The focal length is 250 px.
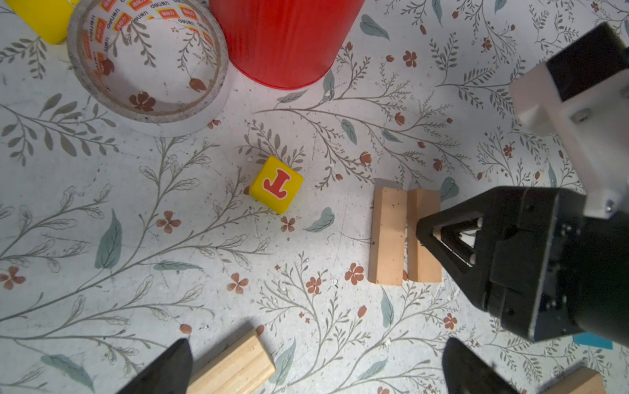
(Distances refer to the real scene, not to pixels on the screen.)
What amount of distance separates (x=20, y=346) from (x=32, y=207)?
0.251ft

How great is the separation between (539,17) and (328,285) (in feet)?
1.313

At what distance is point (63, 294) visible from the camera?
0.513 ft

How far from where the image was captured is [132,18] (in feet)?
0.612

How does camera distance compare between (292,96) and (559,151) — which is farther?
(559,151)

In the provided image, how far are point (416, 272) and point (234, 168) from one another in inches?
6.57

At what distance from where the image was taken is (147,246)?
0.173 meters

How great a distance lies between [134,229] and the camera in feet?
0.564

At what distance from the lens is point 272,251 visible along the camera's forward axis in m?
0.195

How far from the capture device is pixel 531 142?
290 mm

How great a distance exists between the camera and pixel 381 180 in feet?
0.753

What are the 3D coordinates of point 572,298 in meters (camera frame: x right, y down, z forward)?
(0.125, 0.046, 0.119)

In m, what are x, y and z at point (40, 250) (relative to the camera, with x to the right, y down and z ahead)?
(-0.168, 0.031, 0.157)

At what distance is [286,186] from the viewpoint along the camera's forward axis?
18.5 cm

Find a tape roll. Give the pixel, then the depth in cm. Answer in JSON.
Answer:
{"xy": [166, 118], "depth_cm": 16.4}

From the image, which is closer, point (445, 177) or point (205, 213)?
point (205, 213)

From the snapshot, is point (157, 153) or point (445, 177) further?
point (445, 177)

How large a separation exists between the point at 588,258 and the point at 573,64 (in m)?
0.093
